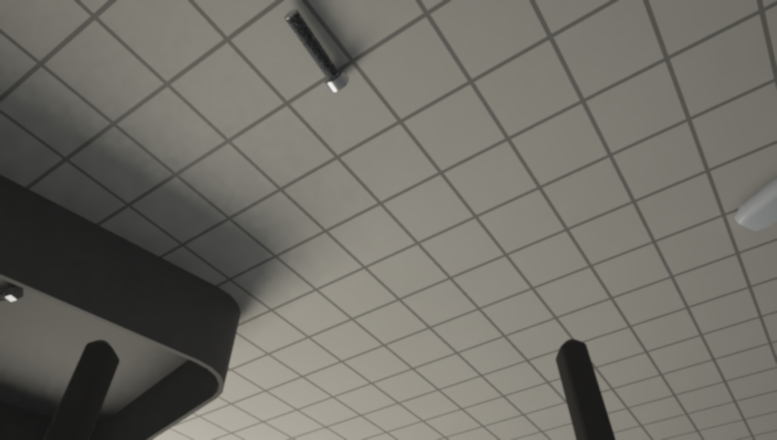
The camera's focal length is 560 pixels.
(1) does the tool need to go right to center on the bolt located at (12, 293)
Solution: No.
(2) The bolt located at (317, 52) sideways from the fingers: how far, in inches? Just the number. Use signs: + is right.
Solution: -0.6
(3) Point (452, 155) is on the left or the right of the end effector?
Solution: right
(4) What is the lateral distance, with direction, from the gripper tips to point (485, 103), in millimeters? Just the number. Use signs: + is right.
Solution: +54
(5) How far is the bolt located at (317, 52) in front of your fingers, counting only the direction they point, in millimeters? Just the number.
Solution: 129
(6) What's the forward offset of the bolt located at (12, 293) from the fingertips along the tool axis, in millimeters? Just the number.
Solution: 129
